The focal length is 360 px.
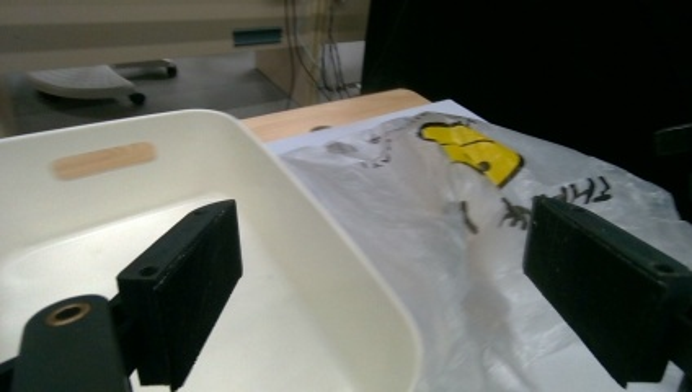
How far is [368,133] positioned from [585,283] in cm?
42.9

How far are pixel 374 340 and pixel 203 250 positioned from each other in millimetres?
155

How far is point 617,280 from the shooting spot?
68 mm

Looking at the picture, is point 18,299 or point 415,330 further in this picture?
point 18,299

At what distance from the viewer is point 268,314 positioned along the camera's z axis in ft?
0.883

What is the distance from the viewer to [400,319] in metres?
0.183

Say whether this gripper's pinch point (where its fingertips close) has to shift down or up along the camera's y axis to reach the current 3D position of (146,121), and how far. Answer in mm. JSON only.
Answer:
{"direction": "up", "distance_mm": 67}

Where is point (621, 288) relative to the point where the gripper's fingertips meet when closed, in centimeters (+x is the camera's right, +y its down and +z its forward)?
(4.3, 1.0, -4.6)

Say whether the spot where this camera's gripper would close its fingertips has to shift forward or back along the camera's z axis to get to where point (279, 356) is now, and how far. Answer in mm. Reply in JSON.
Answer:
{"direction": "forward", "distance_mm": 133}

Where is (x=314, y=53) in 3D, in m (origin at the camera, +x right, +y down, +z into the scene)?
(-0.147, -0.651, 1.608)

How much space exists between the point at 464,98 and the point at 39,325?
135.0cm

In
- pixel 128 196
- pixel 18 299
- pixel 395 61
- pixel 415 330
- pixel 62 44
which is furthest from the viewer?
pixel 395 61

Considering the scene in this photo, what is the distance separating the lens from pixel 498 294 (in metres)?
0.311

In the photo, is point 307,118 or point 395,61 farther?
point 395,61

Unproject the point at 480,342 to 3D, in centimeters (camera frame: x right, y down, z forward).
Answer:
(10.7, 11.6, 28.1)

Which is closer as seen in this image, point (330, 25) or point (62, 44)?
point (62, 44)

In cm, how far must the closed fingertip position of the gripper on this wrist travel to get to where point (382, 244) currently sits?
23.6

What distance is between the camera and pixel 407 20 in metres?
1.320

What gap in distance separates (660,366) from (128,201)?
1.136 ft

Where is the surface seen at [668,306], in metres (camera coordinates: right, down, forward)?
(0.055, 0.019, 0.060)

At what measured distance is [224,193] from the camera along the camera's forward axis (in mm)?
349

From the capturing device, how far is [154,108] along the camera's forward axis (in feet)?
5.266

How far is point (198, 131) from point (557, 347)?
13.76 inches

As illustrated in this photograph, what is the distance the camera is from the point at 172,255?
7.0 cm

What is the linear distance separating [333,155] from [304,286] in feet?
0.699

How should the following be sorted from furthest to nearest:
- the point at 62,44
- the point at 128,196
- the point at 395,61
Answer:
the point at 395,61, the point at 62,44, the point at 128,196

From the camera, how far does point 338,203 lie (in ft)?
1.250
